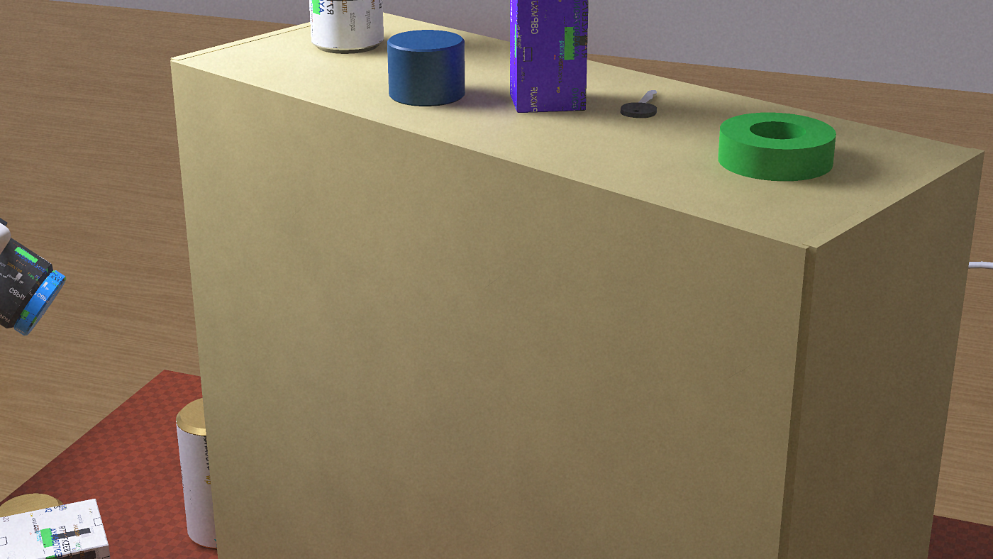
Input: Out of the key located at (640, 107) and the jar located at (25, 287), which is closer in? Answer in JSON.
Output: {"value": "key"}
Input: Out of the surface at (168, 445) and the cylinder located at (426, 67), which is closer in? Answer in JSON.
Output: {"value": "cylinder located at (426, 67)"}
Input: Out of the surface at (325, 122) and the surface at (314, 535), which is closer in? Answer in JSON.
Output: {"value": "surface at (325, 122)"}
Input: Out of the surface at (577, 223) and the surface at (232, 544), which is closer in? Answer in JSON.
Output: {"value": "surface at (577, 223)"}
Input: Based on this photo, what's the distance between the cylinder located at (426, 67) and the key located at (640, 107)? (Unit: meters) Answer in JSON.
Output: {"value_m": 0.139}
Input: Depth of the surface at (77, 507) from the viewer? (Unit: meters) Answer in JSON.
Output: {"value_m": 1.093}
